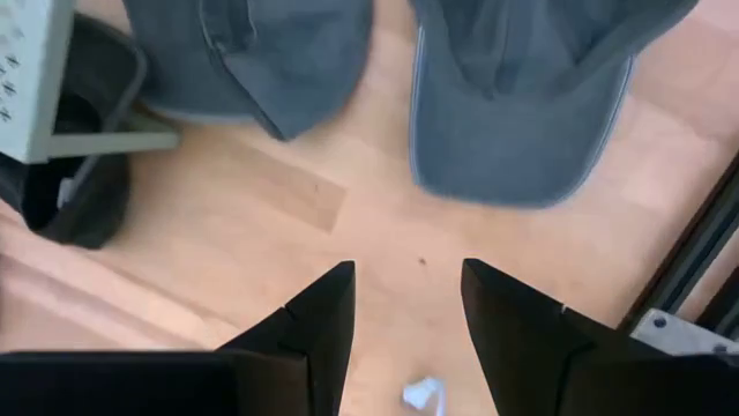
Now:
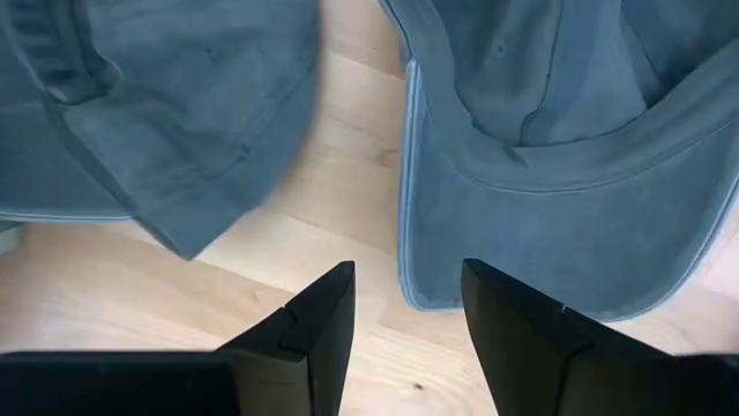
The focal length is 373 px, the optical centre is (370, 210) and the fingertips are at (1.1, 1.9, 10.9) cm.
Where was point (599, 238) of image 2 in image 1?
[538, 151]
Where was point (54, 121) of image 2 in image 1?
[211, 62]
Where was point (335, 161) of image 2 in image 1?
[374, 99]
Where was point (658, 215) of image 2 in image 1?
[573, 134]
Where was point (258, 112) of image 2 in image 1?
[333, 63]
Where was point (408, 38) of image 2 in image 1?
[418, 13]
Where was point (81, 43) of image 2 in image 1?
[231, 20]
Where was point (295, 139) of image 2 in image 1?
[352, 81]
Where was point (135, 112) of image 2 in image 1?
[263, 60]
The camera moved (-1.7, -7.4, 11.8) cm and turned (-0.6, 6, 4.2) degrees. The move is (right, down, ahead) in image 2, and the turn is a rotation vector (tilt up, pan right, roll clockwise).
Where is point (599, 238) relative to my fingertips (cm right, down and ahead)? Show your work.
Match in image 1: (538, 151)
Lens distortion: small
Without the rotation = (538, 151) rotated by (0.6, -6, -4.2) degrees = (489, 139)
Parallax in x = 489 − 599 = -110 px
Pixels from centre = 489 − 370 = 119 px
Depth = (focal length × move right − pixels from centre × move ahead) / parallax = (373 × (-1.7) − 119 × 11.8) / (-110) = (-634.1 − 1404.2) / (-110) = -2038.3 / (-110) = 18.5 cm
Right of the camera = (x − centre x) × depth / focal length = (599 − 370) × 18.5 / 373 = 11.4 cm
Down from the camera = (y − centre y) × depth / focal length = (238 − 210) × 18.5 / 373 = 1.4 cm
Offset = (right, down, depth) − fingertips = (11.4, 1.4, 18.5) − (1.1, 1.9, 10.9) = (10.3, -0.5, 7.6) cm
Is that point where the fingertips would close? no
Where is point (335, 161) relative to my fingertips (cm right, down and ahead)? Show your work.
Match in image 1: (374, 99)
Lens distortion: small
Without the rotation = (374, 99) rotated by (0.6, -6, -4.2) degrees = (326, 96)
Parallax in y = 96 − 161 = -65 px
Pixels from centre = 96 − 210 = -114 px
Depth = (focal length × move down − pixels from centre × move ahead) / parallax = (373 × (-7.4) − (-114) × 11.8) / (-65) = (-2760.2 − (-1345.2)) / (-65) = -1415 / (-65) = 21.8 cm
Right of the camera = (x − centre x) × depth / focal length = (335 − 370) × 21.8 / 373 = -2.0 cm
Down from the camera = (y − centre y) × depth / focal length = (161 − 210) × 21.8 / 373 = -2.9 cm
Offset = (right, down, depth) − fingertips = (-2.0, -2.9, 21.8) − (1.1, 1.9, 10.9) = (-3.1, -4.8, 10.9) cm
Is that point where the fingertips would close? no
